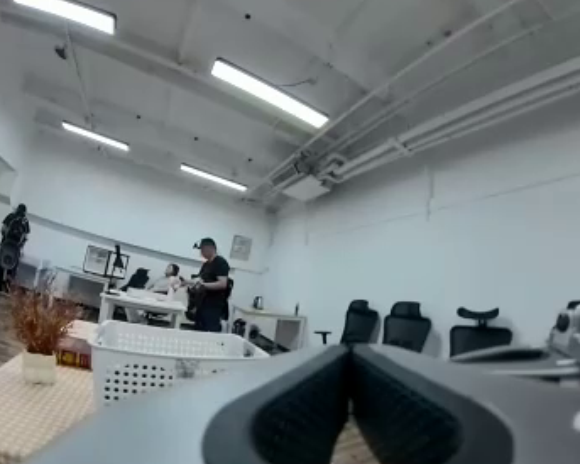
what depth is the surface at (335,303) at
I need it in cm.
349.2 centimetres
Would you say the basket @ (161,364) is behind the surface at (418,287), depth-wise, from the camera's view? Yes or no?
No
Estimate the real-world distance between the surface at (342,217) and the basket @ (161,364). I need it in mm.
3559 millimetres
